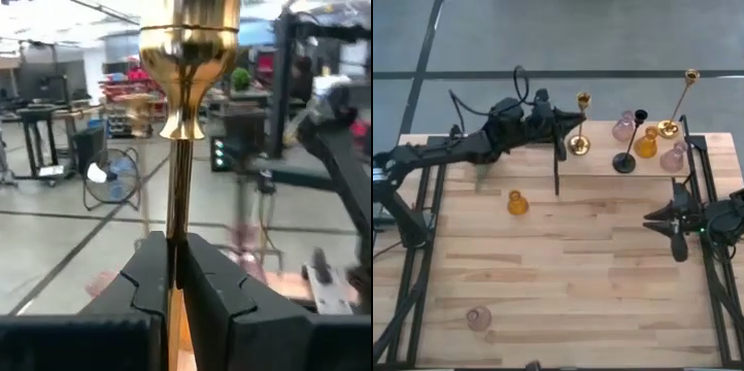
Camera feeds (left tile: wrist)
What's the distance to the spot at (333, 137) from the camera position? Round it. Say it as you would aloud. two feet
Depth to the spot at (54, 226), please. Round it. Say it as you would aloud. ten feet
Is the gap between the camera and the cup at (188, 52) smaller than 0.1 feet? no
